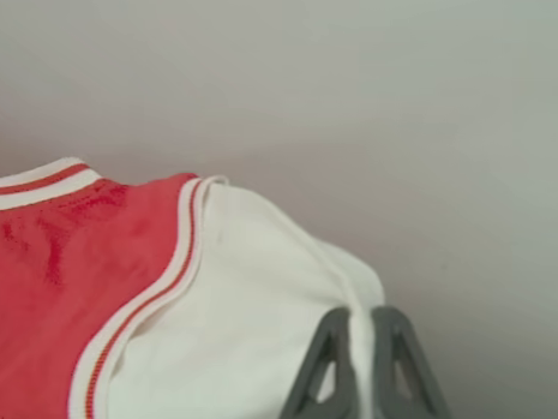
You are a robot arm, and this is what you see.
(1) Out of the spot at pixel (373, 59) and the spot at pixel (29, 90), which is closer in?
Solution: the spot at pixel (373, 59)
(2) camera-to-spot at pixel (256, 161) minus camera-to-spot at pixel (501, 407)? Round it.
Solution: -0.06 metres
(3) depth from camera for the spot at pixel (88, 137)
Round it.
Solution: 0.27 metres
